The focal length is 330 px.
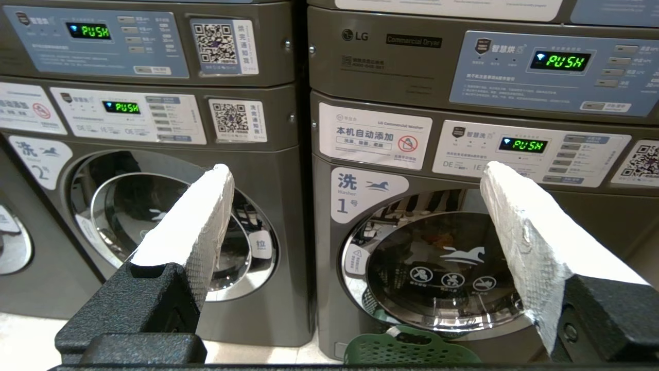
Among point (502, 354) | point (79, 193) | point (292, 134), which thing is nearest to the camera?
point (292, 134)

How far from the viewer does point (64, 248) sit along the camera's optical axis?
1024 millimetres

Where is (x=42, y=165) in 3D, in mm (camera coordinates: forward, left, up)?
(765, 661, 50)

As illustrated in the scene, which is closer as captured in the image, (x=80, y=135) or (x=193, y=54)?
(x=193, y=54)

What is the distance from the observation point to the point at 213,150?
0.68m

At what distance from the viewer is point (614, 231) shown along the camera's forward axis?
0.66 meters

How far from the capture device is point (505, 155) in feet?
1.83

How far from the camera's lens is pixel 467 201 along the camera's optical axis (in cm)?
64.1

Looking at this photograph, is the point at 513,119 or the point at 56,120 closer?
the point at 513,119

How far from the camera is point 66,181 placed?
79.1cm

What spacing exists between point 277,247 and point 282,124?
0.36 m

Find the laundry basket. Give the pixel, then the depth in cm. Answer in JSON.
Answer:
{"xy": [407, 352], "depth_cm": 94.1}

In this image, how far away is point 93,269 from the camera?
1.12 m

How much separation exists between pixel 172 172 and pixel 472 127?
611 millimetres

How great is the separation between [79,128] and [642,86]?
0.97m

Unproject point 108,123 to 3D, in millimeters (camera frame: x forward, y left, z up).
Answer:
(655, 437, 124)

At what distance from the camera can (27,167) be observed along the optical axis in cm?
78.0

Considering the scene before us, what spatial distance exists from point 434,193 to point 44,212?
41.23 inches
